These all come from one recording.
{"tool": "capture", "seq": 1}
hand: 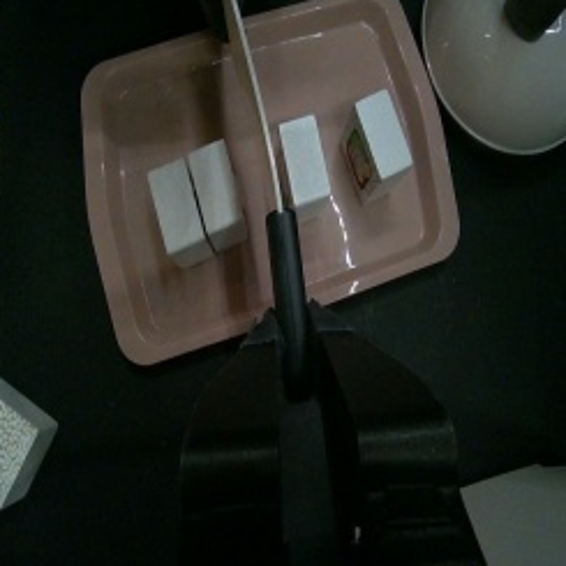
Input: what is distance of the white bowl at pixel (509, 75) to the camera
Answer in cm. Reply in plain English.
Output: The distance from the camera to the white bowl at pixel (509, 75) is 21.9 centimeters.
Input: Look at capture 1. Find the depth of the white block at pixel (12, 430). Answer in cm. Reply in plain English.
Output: From the look of it, the white block at pixel (12, 430) is 19.4 centimeters from the camera.
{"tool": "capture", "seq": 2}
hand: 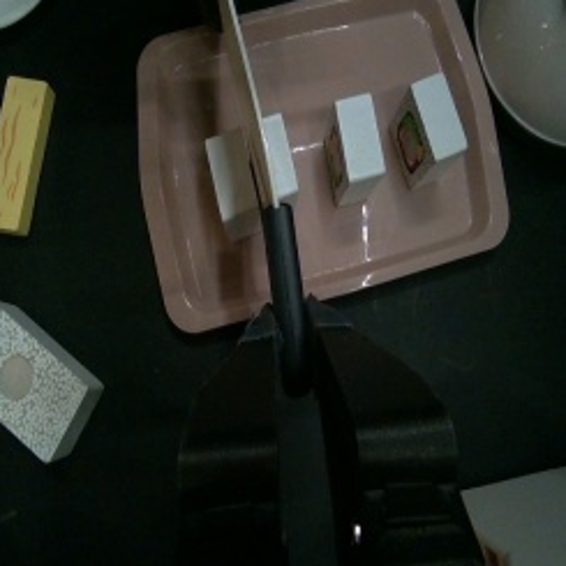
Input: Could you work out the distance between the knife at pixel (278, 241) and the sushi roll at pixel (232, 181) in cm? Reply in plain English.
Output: The distance from the knife at pixel (278, 241) to the sushi roll at pixel (232, 181) is 8.4 centimeters.
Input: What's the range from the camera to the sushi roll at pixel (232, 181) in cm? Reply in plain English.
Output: From the lens, the sushi roll at pixel (232, 181) is about 19.8 centimeters away.
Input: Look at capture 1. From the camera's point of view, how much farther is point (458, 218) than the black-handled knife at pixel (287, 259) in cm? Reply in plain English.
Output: Taking the black-handled knife at pixel (287, 259) as the reference, point (458, 218) is farther away by 12.3 centimeters.
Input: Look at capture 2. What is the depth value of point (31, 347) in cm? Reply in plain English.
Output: Point (31, 347) appears at a camera distance of 19.8 centimeters.
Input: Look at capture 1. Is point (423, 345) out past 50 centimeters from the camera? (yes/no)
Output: No
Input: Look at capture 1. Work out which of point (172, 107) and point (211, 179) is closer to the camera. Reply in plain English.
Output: The nearer to the camera, of point (172, 107) and point (211, 179), is point (211, 179).
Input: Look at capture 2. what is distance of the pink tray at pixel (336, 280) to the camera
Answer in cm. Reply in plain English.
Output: The camera is separated from the pink tray at pixel (336, 280) by 22.6 centimeters.
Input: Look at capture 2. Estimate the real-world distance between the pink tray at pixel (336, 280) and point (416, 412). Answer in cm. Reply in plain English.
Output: The Euclidean distance from the pink tray at pixel (336, 280) to point (416, 412) measures 14.9 centimeters.
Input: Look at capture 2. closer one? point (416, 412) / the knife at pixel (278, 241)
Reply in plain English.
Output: Out of point (416, 412) and the knife at pixel (278, 241), closest to the camera is point (416, 412).
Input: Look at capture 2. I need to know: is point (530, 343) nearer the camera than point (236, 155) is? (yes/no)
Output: No
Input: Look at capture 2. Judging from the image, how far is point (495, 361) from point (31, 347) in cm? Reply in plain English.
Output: A string stretched from point (495, 361) to point (31, 347) would measure 27.7 centimeters.
